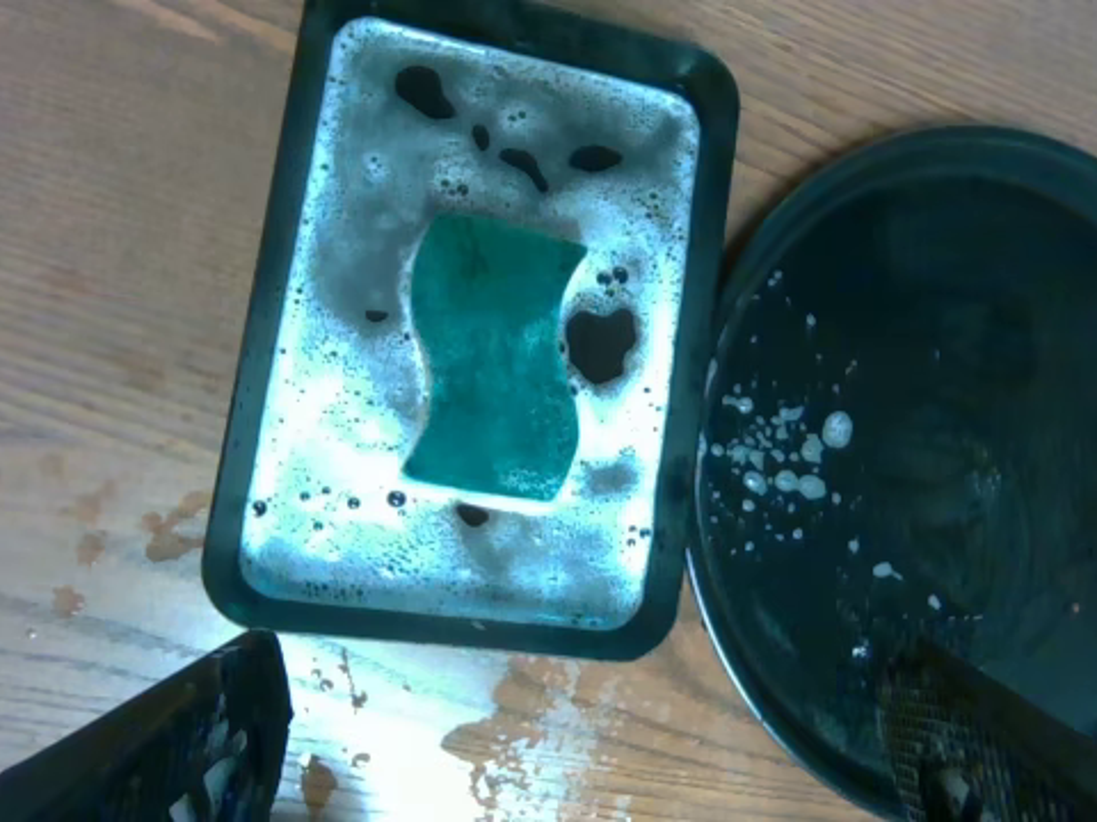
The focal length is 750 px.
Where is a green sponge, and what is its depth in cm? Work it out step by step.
Location: (497, 361)
Opposite edges: (489, 492), (499, 221)
Span in the image = √((499 − 489)² + (492 − 221)²) = 271 px
True span ≈ 11.4 cm
Depth = focal length × true span ÷ span in the image = 750 × 11.4 ÷ 271 = 31.5 cm
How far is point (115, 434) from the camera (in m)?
0.303
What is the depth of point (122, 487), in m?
0.303
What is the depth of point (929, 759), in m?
0.084
